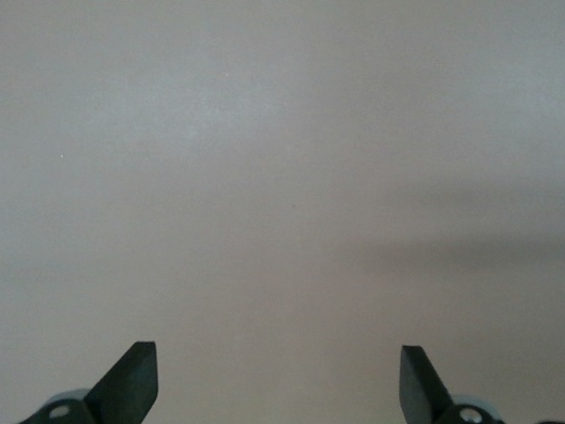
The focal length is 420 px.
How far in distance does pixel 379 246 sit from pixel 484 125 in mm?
230

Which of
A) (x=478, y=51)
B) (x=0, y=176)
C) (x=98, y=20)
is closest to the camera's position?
(x=478, y=51)

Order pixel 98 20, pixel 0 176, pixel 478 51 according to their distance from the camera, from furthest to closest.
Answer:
pixel 0 176 → pixel 98 20 → pixel 478 51

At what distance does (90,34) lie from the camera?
24.38 inches

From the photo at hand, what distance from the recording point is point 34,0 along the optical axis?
0.620 metres

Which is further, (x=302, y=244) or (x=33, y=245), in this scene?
(x=33, y=245)

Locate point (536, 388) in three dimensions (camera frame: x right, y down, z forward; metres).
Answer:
(0.402, 0.279, 0.629)

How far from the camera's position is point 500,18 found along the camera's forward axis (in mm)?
550

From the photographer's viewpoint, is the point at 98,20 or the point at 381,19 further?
the point at 98,20

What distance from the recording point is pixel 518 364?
0.626 meters

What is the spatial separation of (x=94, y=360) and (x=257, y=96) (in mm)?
512

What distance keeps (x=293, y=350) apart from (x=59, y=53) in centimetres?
57.7

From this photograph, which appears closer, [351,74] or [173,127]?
[351,74]

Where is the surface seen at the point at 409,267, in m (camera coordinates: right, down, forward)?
(0.193, 0.084, 0.621)

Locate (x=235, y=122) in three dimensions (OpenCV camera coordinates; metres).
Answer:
(-0.068, -0.131, 0.615)

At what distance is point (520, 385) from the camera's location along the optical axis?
24.85 inches

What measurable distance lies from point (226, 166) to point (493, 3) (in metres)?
0.438

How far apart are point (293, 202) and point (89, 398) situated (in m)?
0.476

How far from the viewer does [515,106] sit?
56.6 centimetres

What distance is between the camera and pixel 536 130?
56.8cm

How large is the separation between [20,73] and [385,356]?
2.322ft

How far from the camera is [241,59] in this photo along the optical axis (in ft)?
1.968

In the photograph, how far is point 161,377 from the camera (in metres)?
0.700
